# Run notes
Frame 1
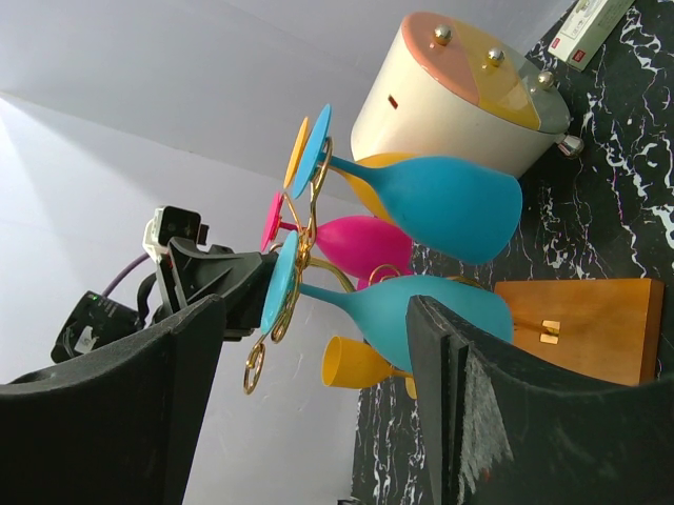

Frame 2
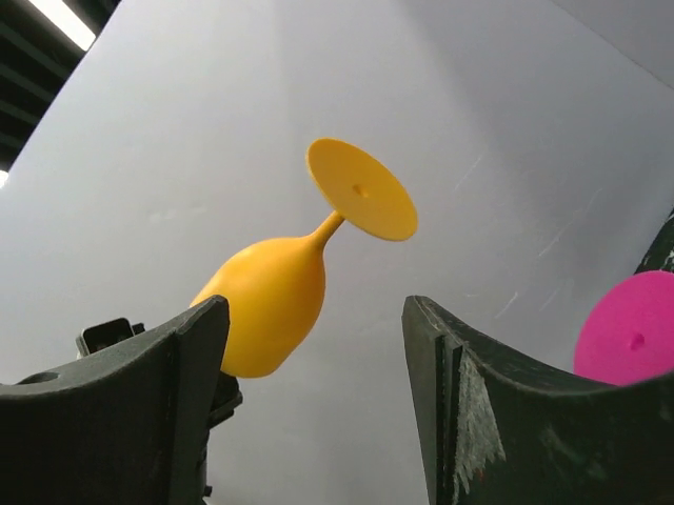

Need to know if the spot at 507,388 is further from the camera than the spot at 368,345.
no

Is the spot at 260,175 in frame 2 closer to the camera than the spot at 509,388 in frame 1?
no

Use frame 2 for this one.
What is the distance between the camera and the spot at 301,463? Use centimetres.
~69.4 cm

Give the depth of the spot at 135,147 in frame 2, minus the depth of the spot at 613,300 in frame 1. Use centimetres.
25.1 cm

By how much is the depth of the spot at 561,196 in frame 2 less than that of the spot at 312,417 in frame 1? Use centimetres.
21.9 cm

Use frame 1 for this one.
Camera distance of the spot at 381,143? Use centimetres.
~51.8 cm

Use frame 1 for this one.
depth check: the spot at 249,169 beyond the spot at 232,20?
yes

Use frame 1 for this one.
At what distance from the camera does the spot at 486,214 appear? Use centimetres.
~32.0 cm

